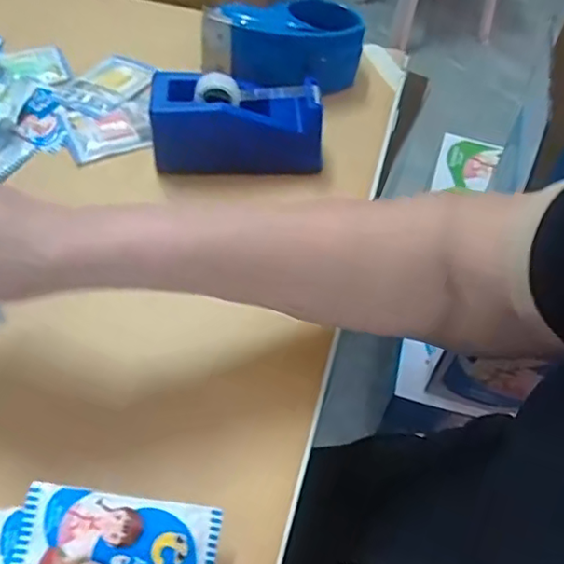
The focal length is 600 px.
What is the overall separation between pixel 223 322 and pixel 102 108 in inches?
10.87

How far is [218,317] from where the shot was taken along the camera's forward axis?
43.2cm

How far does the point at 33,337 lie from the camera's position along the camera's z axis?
15.87 inches

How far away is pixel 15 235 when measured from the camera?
302mm

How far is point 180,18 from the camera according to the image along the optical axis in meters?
0.698

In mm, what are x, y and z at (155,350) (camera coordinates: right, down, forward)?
(-89, 48, 417)

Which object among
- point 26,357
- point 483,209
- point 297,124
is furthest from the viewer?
point 297,124

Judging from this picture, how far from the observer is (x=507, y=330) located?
1.139 ft

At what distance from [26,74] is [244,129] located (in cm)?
25.7

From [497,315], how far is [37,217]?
260mm

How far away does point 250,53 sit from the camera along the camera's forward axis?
1.952ft

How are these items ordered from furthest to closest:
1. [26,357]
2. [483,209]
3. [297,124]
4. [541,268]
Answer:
1. [297,124]
2. [26,357]
3. [483,209]
4. [541,268]

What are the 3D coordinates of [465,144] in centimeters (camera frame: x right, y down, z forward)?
(37.8, -28.2, 124.6)

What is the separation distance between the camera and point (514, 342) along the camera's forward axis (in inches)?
13.81

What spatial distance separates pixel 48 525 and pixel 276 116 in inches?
14.41

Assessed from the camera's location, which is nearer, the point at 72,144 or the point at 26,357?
the point at 26,357

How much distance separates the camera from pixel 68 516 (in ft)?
1.000

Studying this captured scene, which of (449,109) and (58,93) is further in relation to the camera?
(449,109)

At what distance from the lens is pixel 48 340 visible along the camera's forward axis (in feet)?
1.325

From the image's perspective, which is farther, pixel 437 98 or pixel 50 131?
pixel 437 98

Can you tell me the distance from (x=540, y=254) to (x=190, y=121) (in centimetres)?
31.5

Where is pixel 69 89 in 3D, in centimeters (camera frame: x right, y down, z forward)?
(-20.9, -18.9, 58.9)

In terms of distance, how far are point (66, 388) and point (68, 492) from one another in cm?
10.0
